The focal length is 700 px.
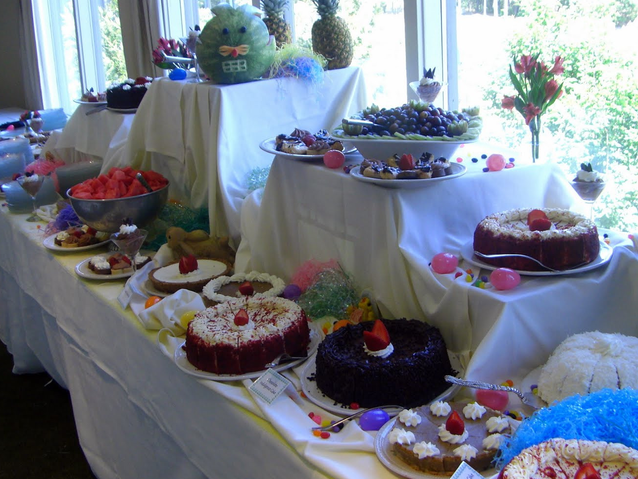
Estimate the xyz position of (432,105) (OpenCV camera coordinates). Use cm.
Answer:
(27, -32, 168)

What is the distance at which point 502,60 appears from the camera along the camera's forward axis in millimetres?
2028

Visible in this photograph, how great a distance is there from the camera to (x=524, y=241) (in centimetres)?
131

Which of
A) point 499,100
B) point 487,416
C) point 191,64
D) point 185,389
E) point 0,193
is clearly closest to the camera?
point 487,416

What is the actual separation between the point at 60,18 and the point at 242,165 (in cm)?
403

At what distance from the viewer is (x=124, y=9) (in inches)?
150

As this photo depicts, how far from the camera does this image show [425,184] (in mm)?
1452

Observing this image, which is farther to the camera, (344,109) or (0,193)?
(0,193)

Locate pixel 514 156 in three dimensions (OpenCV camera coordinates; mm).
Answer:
(480, -205, 1717)

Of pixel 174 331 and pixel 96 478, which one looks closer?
pixel 174 331

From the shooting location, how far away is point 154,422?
169 centimetres

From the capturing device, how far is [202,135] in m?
2.14

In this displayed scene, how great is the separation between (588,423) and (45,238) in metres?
1.95

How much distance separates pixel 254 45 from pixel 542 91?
87 cm

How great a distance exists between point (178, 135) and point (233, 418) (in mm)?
1185

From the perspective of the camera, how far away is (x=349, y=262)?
1625 millimetres

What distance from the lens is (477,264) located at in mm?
1361

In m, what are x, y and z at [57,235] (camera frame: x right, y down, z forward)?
(-0.88, -0.01, 2.33)

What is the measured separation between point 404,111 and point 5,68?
17.9ft

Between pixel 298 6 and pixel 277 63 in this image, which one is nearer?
pixel 277 63

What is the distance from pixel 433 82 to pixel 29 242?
1502 mm

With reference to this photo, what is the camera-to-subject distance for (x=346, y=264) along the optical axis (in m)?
1.63

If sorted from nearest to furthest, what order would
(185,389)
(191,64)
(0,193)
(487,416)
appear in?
(487,416) → (185,389) → (191,64) → (0,193)
